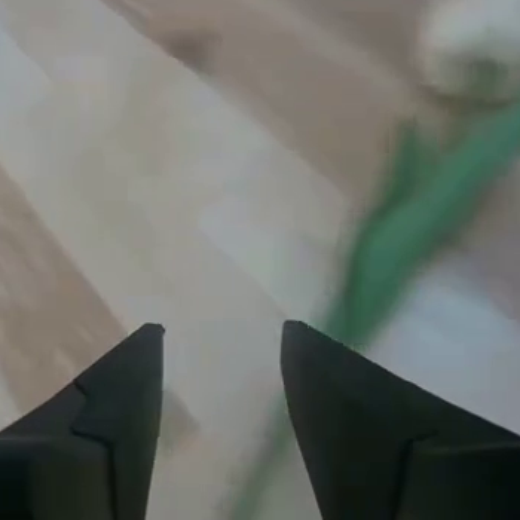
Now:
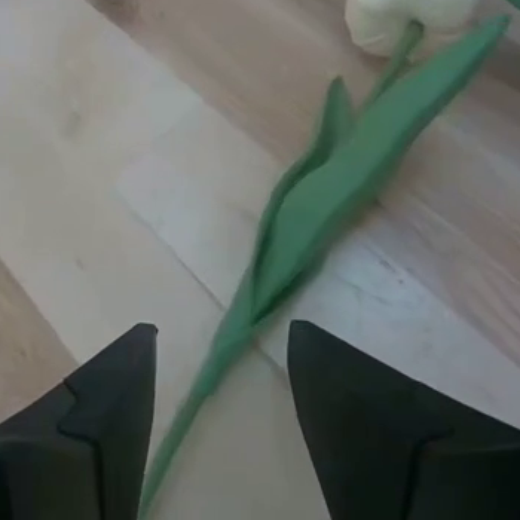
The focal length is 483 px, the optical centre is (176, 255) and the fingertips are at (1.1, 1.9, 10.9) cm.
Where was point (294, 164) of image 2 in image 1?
[374, 201]
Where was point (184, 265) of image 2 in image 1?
[265, 294]
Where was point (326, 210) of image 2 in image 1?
[401, 245]
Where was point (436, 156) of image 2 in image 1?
[517, 195]
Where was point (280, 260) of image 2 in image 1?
[359, 291]
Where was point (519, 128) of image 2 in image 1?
out of view
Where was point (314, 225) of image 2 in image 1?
[393, 259]
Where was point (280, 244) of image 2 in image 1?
[359, 276]
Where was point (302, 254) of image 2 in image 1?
[381, 286]
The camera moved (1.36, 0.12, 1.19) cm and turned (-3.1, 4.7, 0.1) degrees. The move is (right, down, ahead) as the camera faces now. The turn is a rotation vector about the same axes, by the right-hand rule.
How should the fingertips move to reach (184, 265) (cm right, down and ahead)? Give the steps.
Same point in image 1: (265, 294)
Lens distortion: small
Corrected for the turn = (265, 294) rotated by (3.1, -4.7, -0.1) degrees = (224, 267)
Disparity in x = 224 - 184 = 40 px
Pixels from centre = 224 - 176 = 48 px
Depth = (focal length * move right - pixels from centre * move ahead) / disparity = (483 * 1.36 - 48 * 1.19) / 40 = (656.88 - 57.12) / 40 = 599.76 / 40 = 15.0 cm
Right of the camera = (x - centre x) * depth / focal length = (184 - 176) * 15.0 / 483 = 0.2 cm
Down from the camera = (y - centre y) * depth / focal length = (265 - 255) * 15.0 / 483 = 0.3 cm
Offset = (right, down, depth) - fingertips = (0.2, 0.3, 15.0) - (1.1, 1.9, 10.9) = (-0.9, -1.6, 4.1) cm
Between the fingers? no
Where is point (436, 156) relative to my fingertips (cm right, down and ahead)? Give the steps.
Same point in image 1: (517, 195)
Lens distortion: small, but the point shifts too little to triangulate reliably
Depth by eye ≈ 14.0 cm
Right of the camera = (x - centre x) * depth / focal length = (436 - 176) * 14.0 / 483 = 7.5 cm
Down from the camera = (y - centre y) * depth / focal length = (156 - 255) * 14.0 / 483 = -2.9 cm
Offset = (right, down, depth) - fingertips = (7.5, -2.9, 14.0) - (1.1, 1.9, 10.9) = (6.4, -4.8, 3.1) cm
Between the fingers? no
